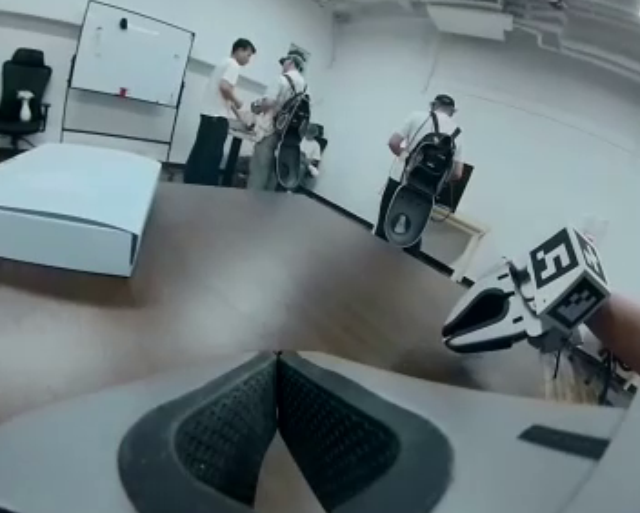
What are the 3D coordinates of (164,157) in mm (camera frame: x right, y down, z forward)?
(-1895, -1200, 2880)

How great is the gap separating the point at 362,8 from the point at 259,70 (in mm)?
2041

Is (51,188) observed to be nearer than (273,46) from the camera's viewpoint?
Yes

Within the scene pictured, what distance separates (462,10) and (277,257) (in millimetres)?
3597

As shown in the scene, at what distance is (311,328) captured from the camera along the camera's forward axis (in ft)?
1.08

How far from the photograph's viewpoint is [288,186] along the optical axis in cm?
276.9

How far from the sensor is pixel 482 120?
304.0cm

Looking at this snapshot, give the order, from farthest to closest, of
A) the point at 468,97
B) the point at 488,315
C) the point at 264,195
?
the point at 468,97, the point at 264,195, the point at 488,315

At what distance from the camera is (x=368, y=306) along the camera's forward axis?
1.406 feet

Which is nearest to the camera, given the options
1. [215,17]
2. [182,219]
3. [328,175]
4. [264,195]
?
[182,219]

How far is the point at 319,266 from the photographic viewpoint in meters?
0.49

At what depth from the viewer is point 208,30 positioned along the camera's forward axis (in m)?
2.43

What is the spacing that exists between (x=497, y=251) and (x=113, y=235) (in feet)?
12.56

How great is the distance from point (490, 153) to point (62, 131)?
4883 millimetres

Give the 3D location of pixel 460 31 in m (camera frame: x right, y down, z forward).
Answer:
(1.885, -2.703, 2.651)

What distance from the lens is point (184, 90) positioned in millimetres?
2647

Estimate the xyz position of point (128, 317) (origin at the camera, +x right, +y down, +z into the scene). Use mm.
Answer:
(-178, 63, 222)

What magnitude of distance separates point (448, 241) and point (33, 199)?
369.7cm

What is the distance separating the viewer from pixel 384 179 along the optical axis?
153.97 inches

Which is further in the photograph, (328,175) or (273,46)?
(328,175)

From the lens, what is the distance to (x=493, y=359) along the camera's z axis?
409 millimetres

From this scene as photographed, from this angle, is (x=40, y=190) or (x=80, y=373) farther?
(x=40, y=190)

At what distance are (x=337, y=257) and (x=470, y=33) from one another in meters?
3.88
